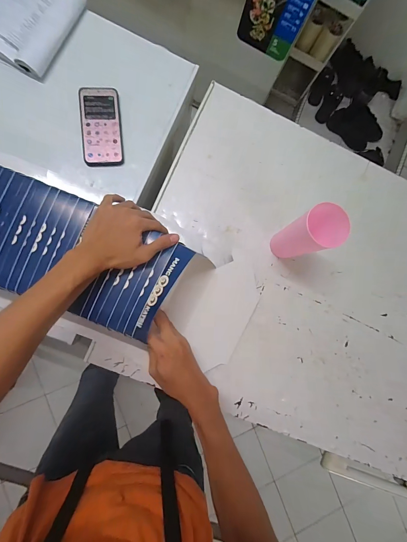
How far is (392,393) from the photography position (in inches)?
23.51

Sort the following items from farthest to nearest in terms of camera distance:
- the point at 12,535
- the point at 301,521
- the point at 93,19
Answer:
the point at 301,521
the point at 93,19
the point at 12,535

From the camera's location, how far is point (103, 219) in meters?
0.398

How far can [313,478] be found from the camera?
1.437 metres

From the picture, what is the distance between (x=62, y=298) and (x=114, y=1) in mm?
1361

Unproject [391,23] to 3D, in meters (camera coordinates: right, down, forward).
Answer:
(0.917, -1.207, 1.243)

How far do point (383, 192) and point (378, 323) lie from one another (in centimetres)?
31.9

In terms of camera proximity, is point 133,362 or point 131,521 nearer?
point 131,521

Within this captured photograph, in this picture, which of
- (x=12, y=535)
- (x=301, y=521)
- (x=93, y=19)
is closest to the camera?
(x=12, y=535)

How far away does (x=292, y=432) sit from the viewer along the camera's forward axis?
55.1cm

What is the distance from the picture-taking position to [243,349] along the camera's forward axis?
54.8 centimetres

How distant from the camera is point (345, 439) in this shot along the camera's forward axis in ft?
1.884

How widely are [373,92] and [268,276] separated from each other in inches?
63.37

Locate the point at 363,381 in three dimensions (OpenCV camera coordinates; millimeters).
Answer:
(368, 254, 586)

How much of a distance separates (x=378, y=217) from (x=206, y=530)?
75.5cm

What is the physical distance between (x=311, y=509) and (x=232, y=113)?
6.455 feet

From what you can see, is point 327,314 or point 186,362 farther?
point 327,314

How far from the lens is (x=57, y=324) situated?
1.624ft

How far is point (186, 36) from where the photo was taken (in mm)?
1018

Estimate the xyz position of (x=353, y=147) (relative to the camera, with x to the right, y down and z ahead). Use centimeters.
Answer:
(85.9, -70.8, 145.9)

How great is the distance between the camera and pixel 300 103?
4.684 ft

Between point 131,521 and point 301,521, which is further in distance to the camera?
point 301,521

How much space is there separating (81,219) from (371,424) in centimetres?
75.2
